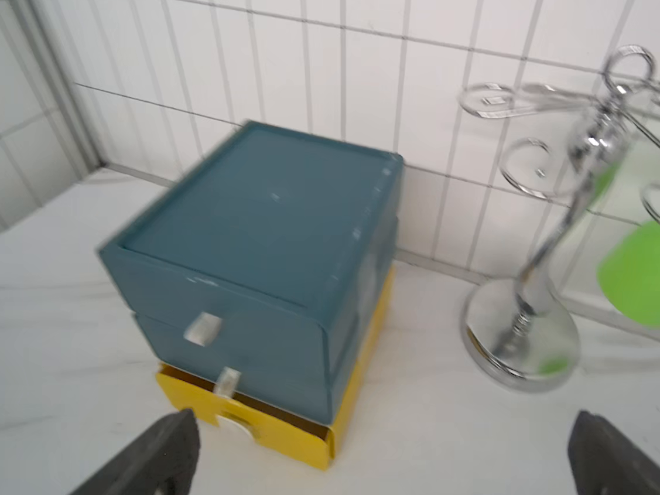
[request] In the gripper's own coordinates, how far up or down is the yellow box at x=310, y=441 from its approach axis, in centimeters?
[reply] It's 25.4 centimeters down in the gripper's frame.
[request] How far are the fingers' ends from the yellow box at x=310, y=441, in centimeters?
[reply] About 31.7 centimeters straight-line.
